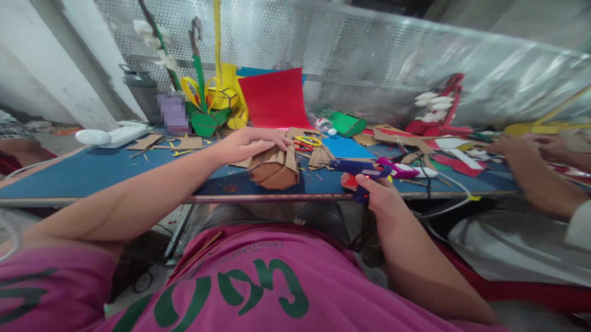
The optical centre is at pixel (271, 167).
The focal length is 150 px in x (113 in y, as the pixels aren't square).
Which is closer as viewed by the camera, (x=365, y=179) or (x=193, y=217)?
(x=365, y=179)

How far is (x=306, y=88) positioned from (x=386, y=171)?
61.3 centimetres

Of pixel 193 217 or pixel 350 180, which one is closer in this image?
pixel 350 180

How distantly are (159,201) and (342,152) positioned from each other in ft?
1.682

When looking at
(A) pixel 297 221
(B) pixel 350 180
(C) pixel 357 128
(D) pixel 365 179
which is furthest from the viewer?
(C) pixel 357 128

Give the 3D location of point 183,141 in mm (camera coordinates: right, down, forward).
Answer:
(-276, -110, 461)

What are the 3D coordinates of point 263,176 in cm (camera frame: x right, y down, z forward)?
(-1.7, 2.2, 28.6)

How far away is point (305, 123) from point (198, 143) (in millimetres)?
463

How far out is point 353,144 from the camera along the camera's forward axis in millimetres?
573

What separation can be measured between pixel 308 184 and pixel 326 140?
0.327 m

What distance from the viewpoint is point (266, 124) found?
2.166 feet

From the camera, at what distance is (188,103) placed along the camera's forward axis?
50.8 centimetres

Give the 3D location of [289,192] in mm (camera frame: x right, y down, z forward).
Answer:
(38, 70, 323)

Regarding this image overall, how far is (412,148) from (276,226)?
25.66 inches

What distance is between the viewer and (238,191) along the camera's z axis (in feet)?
1.011

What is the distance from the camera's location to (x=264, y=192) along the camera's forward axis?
315 mm

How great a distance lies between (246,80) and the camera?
1.874 ft

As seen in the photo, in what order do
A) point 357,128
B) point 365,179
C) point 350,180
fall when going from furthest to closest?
point 357,128 → point 350,180 → point 365,179

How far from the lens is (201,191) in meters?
0.299

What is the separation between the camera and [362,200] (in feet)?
0.953

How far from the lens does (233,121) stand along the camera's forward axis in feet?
1.848

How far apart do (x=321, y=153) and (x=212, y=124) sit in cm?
38.1
